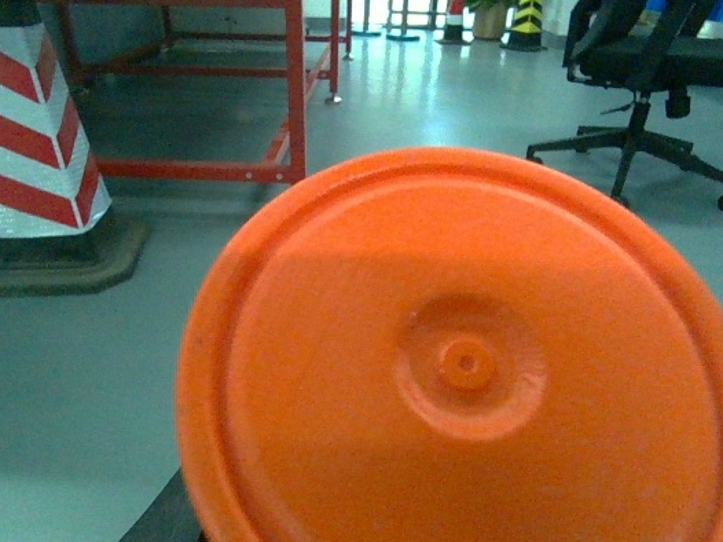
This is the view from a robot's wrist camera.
> Compare the orange disc at (x=470, y=384) with the surface at (x=15, y=275): which one is closer to the camera?
The orange disc at (x=470, y=384)
> Range to the surface at (x=458, y=334)?
~0.069 m
> Find the depth of the surface at (x=641, y=229).
~0.067 m
> The orange disc at (x=470, y=384) from the surface at (x=580, y=13), distance?
~2.022 m
> Please determine how far apart the surface at (x=593, y=47) and the surface at (x=15, y=275) are.
~1.650 m
> Is the surface at (x=580, y=13) set back farther from the camera than the surface at (x=245, y=509)? Reply YES or NO.
YES
> Does the surface at (x=593, y=47) fall at a range of less than 0.9 m from the camera? Reply YES or NO.
NO
